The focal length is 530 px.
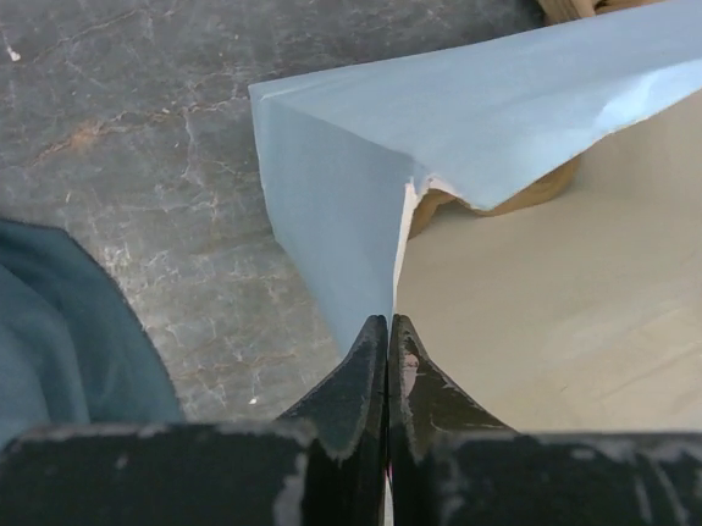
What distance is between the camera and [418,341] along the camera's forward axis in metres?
0.12

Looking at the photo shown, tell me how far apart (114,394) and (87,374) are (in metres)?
0.02

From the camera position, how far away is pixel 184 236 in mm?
353

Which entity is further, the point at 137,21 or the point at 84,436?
the point at 137,21

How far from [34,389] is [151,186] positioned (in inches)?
5.69

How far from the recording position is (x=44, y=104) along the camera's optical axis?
0.33 meters

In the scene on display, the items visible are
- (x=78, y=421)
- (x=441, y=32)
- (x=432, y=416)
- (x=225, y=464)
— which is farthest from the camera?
(x=441, y=32)

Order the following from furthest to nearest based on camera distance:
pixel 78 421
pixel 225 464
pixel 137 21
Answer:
pixel 137 21 > pixel 78 421 > pixel 225 464

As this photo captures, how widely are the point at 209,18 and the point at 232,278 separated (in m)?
0.17

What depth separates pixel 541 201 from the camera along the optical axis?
0.37 m

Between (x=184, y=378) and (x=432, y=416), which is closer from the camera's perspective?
(x=432, y=416)

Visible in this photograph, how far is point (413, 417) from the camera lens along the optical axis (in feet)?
0.26

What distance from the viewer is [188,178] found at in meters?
0.35

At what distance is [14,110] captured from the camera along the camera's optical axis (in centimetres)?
32.6

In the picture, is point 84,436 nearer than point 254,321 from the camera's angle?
Yes

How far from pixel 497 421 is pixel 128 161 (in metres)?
0.32

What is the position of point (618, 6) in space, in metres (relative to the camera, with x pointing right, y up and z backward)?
(0.197, 0.189, -0.371)

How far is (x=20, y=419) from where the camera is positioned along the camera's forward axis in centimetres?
24.4

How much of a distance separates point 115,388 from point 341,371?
26.8 centimetres

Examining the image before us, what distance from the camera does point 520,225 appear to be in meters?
0.35

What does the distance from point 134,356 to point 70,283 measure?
58 mm

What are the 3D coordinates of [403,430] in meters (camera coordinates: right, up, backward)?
(0.008, -0.024, -0.075)

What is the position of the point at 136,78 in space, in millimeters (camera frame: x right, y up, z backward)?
(-133, 115, -339)
